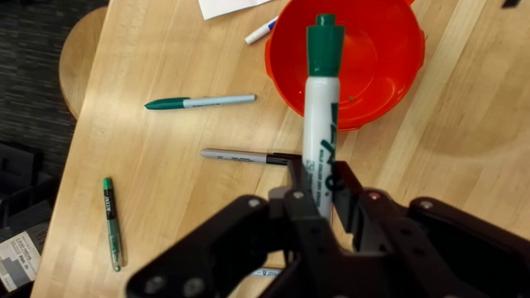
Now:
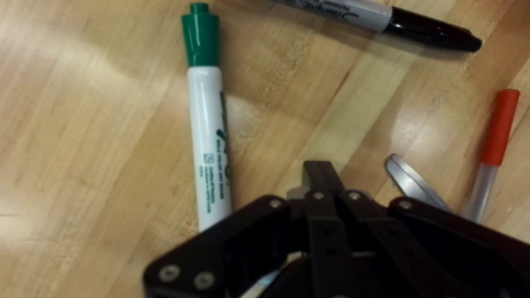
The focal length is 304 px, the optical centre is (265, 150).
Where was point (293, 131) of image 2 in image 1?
hidden
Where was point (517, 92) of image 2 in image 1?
hidden
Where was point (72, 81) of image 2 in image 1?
[159, 203]
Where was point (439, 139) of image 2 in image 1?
hidden
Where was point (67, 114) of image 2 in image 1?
[159, 216]
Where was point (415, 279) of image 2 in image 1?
on the gripper
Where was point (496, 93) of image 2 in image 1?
hidden
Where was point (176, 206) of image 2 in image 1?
hidden
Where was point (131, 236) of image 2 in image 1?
hidden
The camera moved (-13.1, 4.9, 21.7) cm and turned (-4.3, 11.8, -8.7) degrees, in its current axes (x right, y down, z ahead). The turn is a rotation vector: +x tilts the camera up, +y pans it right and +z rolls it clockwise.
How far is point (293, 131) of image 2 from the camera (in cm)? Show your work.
Same point in image 1: hidden, so can't triangulate
Estimated depth ~ 16.5 cm
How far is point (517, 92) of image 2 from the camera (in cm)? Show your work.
Same point in image 1: hidden, so can't triangulate
Estimated depth ~ 16.1 cm
